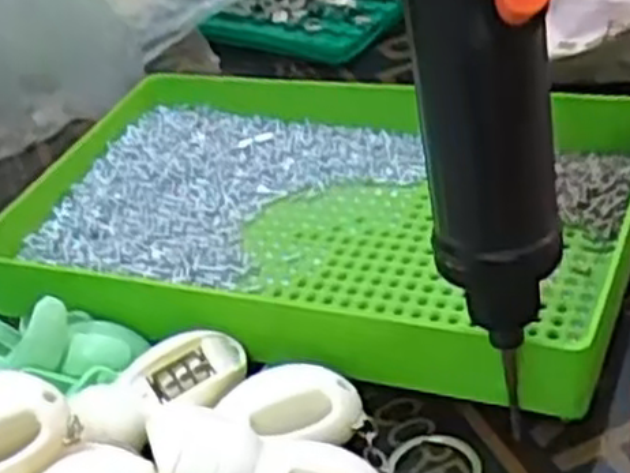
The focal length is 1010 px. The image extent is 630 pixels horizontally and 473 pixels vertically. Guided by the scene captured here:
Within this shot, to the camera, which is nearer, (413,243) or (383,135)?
(413,243)

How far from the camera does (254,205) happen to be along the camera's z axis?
0.428 m

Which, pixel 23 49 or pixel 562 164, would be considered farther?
pixel 23 49

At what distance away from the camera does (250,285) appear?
1.282 ft

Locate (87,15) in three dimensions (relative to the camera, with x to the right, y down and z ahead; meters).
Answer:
(-0.104, -0.101, 0.469)

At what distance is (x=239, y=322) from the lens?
13.75 inches

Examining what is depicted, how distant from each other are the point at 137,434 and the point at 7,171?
0.253 meters

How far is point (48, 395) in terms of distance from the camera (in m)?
0.301

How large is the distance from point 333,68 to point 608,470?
1.004ft

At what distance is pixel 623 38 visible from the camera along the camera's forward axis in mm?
442

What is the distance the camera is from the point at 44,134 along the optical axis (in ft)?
1.768

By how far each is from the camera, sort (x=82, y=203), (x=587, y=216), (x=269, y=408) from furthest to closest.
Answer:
(x=82, y=203) > (x=587, y=216) > (x=269, y=408)

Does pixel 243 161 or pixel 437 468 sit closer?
pixel 437 468

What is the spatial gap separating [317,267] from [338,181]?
5.5 cm

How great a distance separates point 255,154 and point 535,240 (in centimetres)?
20.3

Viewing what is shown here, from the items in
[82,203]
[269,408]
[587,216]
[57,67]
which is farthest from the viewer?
[57,67]

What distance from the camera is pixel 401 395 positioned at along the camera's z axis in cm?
34.0

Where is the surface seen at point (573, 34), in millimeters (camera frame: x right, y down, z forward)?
(116, -90, 455)

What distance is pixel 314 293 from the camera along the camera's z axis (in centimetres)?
38.1

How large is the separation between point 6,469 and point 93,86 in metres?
0.253

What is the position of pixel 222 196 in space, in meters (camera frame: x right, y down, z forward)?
(-0.039, -0.017, 0.430)

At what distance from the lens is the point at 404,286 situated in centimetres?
37.1

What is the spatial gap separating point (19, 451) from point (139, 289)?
0.083 meters
